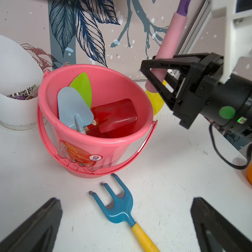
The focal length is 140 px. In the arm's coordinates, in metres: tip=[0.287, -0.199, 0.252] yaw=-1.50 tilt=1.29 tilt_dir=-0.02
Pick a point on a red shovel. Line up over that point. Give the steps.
Red shovel: at (115, 118)
Going straight down, the gripper lands at: (87, 251)
Error right in the image ≈ 0.009 m
Error up in the image ≈ 0.210 m
Image right, in the arm's axes = (cos(yaw), sin(yaw)) = (cos(-1.50), sin(-1.50)) = (0.071, -0.997)
Image up, in the arm's axes = (-sin(yaw), cos(yaw)) = (0.997, 0.071)
Move = error right · image right + error up · image up = 0.009 · (0.071, -0.997) + 0.210 · (0.997, 0.071) = (0.210, 0.006) m
Target = tip + move = (0.287, -0.199) + (0.210, 0.006) = (0.497, -0.193) m
Length of the move = √(0.210² + 0.006²) = 0.210 m
Lined up before moving (within 0.02 m)? 0.210 ≥ 0.02, so no
